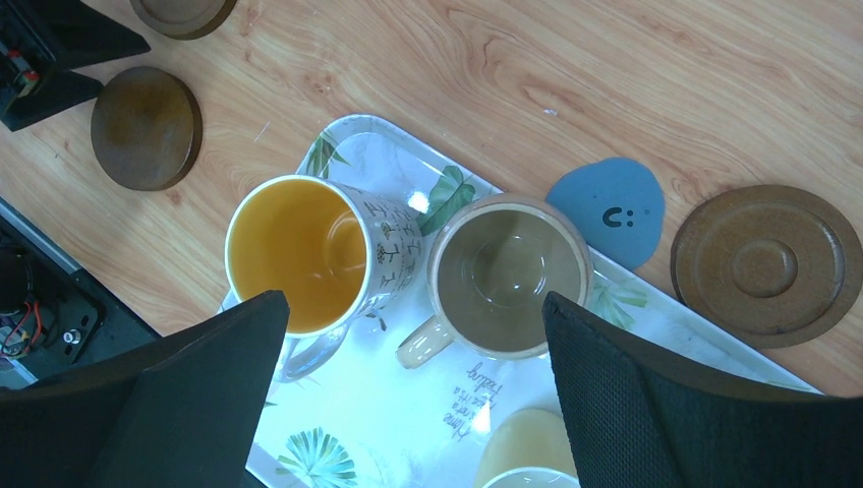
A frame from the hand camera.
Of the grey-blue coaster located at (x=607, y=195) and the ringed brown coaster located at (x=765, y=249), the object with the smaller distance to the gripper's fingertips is the grey-blue coaster.
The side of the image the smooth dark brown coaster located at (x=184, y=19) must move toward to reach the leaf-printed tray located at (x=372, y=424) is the right.
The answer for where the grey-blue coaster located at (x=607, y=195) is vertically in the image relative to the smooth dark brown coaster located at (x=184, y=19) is down.
